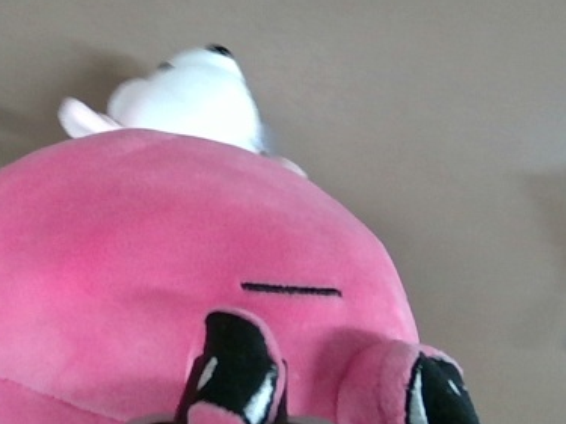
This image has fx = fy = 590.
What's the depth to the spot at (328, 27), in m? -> Looks like 0.573 m.
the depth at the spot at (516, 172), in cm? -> Approximately 73.2 cm.
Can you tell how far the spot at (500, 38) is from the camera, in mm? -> Roughly 674 mm from the viewpoint.
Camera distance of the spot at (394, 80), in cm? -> 62.1 cm or so.
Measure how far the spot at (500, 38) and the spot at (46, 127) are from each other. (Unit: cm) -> My estimate is 50.7 cm.
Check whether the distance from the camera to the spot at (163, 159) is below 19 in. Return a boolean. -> True
